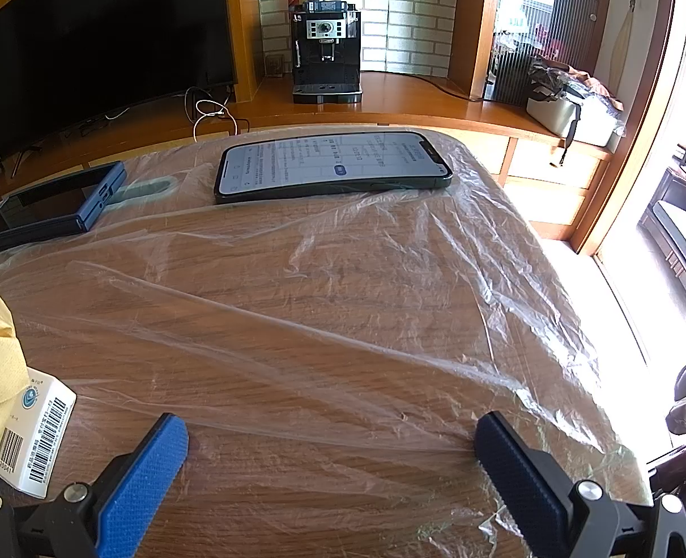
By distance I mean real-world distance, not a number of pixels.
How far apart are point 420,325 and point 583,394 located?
0.253 ft

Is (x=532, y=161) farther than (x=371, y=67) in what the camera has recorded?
No

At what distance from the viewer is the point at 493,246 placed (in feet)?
0.56

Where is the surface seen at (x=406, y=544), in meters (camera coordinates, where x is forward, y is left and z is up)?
(0.081, -0.020, -0.079)

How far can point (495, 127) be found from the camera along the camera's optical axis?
1.02 meters

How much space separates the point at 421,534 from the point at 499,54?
4.979ft

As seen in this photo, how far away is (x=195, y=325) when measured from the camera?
0.13 metres

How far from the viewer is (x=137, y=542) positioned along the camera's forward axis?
0.06 m

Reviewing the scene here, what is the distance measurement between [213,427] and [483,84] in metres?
1.46

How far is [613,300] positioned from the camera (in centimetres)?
115.5

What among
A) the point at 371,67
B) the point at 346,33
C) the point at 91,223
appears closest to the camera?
the point at 91,223

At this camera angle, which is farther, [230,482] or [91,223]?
[91,223]

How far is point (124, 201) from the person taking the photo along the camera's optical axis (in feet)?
0.65

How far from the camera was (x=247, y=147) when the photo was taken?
0.23 meters

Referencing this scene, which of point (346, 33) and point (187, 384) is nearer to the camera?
point (187, 384)

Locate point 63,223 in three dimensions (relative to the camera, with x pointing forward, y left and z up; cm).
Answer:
(17.1, 18.0, 4.3)

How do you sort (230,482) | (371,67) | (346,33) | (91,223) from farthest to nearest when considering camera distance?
(371,67), (346,33), (91,223), (230,482)

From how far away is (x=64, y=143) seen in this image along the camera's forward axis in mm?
1071

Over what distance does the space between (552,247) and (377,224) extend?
149.7cm

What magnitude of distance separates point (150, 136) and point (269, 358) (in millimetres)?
1139

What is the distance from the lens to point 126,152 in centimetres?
97.0

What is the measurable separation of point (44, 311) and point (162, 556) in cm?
14.3

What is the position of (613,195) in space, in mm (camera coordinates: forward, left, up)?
(1079, -1097, 382)
